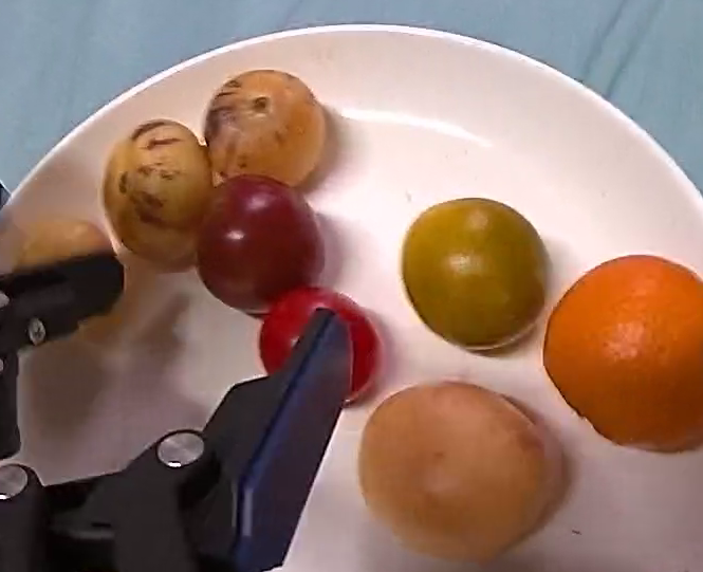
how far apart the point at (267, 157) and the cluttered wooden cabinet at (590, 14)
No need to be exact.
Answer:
Not in the image
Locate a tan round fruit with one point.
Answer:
(456, 469)
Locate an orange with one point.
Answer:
(632, 349)
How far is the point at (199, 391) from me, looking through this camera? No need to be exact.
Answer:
8 inches
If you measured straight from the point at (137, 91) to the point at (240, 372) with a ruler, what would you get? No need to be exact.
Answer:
4 inches
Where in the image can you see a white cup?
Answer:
No white cup visible
